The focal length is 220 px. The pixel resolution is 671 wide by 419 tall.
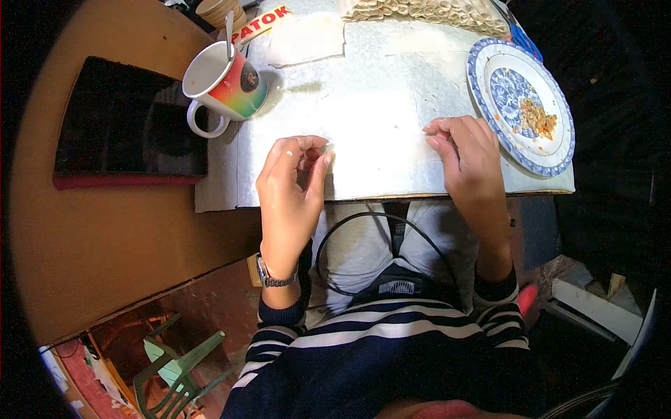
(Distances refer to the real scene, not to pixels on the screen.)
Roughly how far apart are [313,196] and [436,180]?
14.2 cm

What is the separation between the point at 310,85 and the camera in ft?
0.82

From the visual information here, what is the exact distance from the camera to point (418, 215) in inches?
16.29

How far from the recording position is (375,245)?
1.302 ft

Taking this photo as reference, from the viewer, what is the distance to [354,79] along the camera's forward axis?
240 mm

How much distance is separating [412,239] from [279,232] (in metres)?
0.32

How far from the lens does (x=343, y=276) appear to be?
39.2 cm

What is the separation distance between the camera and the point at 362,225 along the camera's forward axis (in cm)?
36.6

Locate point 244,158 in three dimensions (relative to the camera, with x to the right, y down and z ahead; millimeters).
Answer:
(-123, -71, 266)

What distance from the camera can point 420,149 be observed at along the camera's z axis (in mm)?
231

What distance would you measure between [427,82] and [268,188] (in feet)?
0.77

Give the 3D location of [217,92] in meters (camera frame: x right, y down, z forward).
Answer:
(-0.128, -0.128, 0.179)

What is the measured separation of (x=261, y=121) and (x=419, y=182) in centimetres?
21.8

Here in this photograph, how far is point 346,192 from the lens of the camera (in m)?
0.24

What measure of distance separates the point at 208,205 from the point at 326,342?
0.25 metres

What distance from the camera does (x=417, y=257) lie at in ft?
1.33

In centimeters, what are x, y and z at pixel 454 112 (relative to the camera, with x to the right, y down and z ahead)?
(15.1, -12.5, 22.2)

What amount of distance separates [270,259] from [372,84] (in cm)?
24.1
